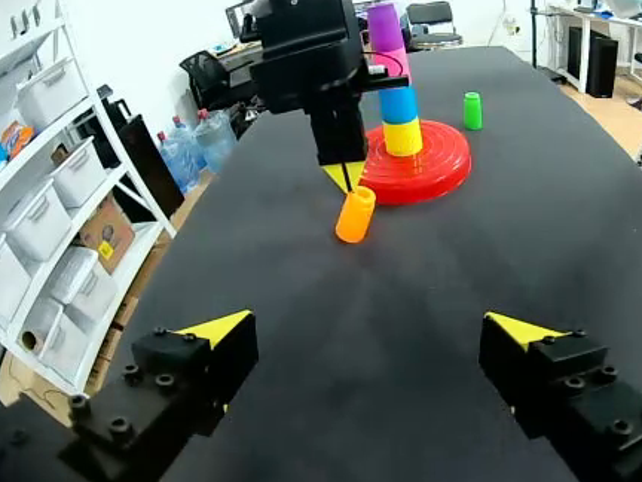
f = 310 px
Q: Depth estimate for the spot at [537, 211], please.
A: Somewhere near 10.8 in.
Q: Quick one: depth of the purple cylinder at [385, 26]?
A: 10.5 in or so.
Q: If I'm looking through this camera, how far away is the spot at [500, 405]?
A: About 6.7 in from the camera.
